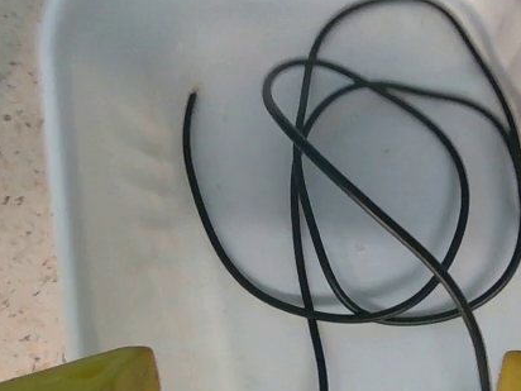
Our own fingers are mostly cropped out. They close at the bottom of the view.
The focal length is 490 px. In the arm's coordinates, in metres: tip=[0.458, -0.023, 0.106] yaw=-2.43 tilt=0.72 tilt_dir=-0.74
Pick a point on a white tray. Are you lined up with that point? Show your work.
White tray: at (130, 19)
Spot straight below the gripper: (353, 347)
Error right in the picture ≈ -0.078 m
Error up in the picture ≈ 0.116 m
Picture right, in the arm's axes = (cos(yaw), sin(yaw)) = (cos(-2.43), sin(-2.43)) = (-0.757, -0.653)
Picture up, in the arm's axes = (-sin(yaw), cos(yaw)) = (0.653, -0.757)
Move = error right × picture right + error up × picture up = -0.078 × (-0.757, -0.653) + 0.116 × (0.653, -0.757) = (0.135, -0.037) m
Goal = tip + move = (0.458, -0.023) + (0.135, -0.037) = (0.593, -0.060) m
Distance to move = √(0.135² + (-0.037)²) = 0.140 m
Lined up (within 0.02 m)? 0.140 ≥ 0.02, so no
